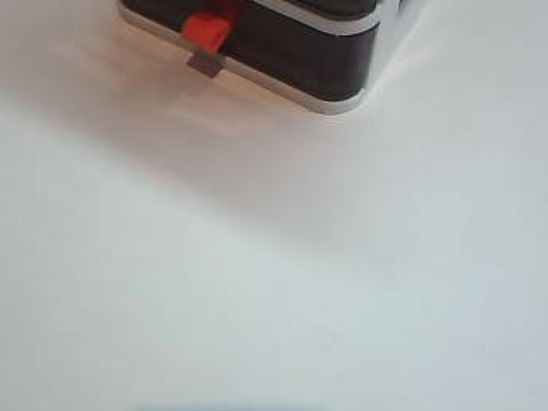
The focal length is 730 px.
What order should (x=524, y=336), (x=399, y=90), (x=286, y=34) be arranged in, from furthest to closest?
(x=399, y=90) > (x=286, y=34) > (x=524, y=336)

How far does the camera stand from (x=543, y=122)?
0.325m

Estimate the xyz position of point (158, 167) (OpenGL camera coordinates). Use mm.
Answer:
(-49, 16, -307)

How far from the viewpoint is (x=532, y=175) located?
31.0 cm

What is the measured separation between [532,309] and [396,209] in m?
0.063

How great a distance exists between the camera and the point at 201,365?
0.865ft

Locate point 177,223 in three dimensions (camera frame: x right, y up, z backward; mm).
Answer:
(-39, -7, -293)

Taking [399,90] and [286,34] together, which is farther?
[399,90]

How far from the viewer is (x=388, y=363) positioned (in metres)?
0.267

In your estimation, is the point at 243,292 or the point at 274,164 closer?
the point at 243,292

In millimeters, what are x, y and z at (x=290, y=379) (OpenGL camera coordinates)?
(6, -62, -263)

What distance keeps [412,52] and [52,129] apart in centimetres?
16.8

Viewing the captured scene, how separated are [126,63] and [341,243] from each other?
0.435 ft

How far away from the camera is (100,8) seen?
0.353m

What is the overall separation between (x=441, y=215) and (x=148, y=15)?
6.35 inches

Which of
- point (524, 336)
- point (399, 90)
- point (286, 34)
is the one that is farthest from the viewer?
point (399, 90)

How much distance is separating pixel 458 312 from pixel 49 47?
21.8 cm

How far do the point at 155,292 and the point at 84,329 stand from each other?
0.096ft

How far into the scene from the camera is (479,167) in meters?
0.312

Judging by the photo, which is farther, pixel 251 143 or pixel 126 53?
pixel 126 53

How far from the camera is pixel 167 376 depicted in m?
0.261

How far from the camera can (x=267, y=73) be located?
1.055 feet

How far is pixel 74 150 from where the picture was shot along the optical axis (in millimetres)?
310
